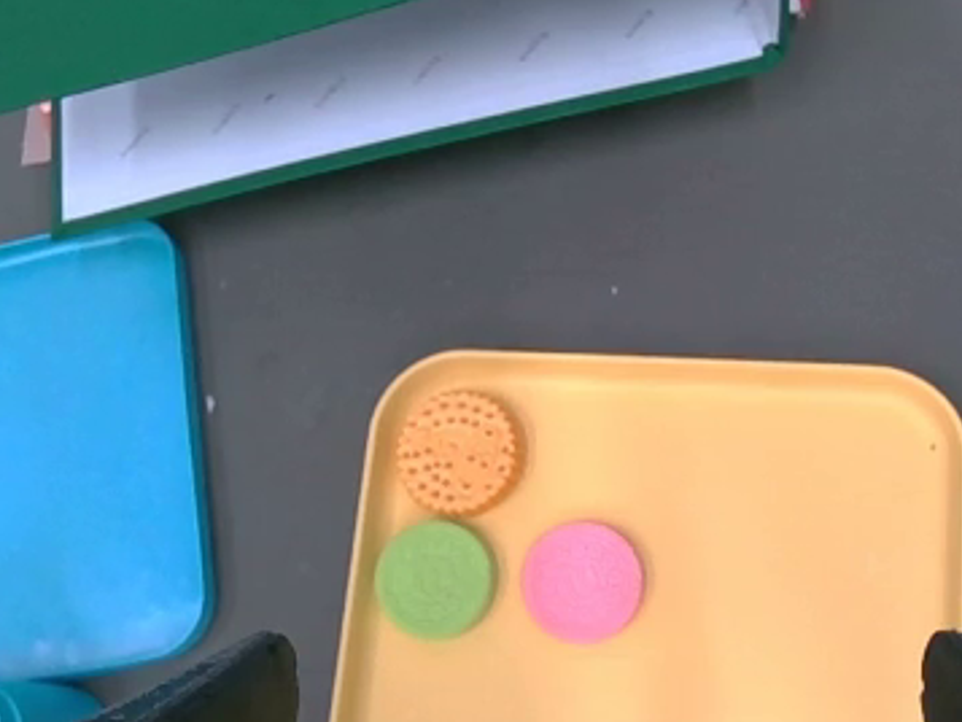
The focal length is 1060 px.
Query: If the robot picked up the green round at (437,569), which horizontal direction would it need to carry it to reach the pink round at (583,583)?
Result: right
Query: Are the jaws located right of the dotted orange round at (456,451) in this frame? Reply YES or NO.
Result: YES
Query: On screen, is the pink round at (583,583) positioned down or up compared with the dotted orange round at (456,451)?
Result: down
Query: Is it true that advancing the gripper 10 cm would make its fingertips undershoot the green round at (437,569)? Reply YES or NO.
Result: YES
